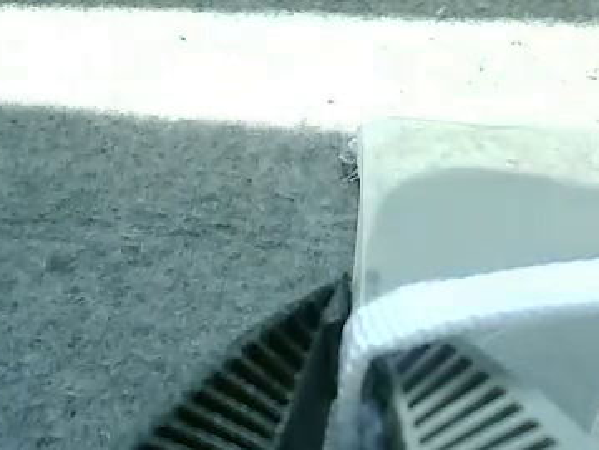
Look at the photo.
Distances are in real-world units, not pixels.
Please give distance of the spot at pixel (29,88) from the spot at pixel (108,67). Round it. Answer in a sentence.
Measured point to point, the spot at pixel (29,88) and the spot at pixel (108,67) are 3 cm apart.
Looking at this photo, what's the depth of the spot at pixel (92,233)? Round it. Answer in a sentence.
The spot at pixel (92,233) appears at a camera distance of 30 cm.
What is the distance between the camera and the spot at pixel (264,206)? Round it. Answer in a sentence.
The z-distance from the camera to the spot at pixel (264,206) is 29 cm.
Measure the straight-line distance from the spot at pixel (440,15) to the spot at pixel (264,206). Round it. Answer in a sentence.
The actual distance between the spot at pixel (440,15) and the spot at pixel (264,206) is close to 12 cm.
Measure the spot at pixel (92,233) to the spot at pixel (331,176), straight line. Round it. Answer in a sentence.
As the crow flies, the spot at pixel (92,233) to the spot at pixel (331,176) is 9 cm.
